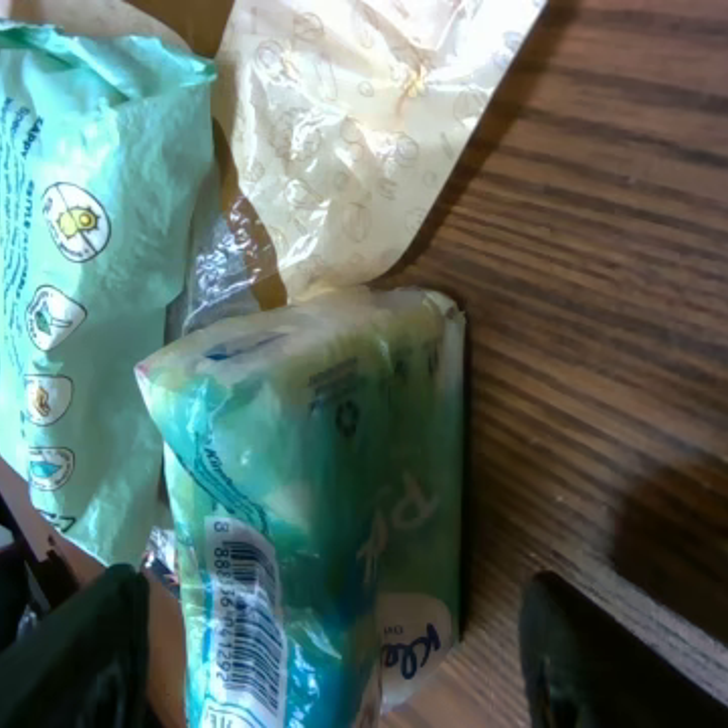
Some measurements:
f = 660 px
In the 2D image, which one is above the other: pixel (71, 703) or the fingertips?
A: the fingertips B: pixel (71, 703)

A

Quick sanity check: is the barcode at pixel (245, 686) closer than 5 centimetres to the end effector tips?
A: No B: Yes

B

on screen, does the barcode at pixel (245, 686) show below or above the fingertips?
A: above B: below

B

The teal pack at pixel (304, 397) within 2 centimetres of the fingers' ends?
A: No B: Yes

A

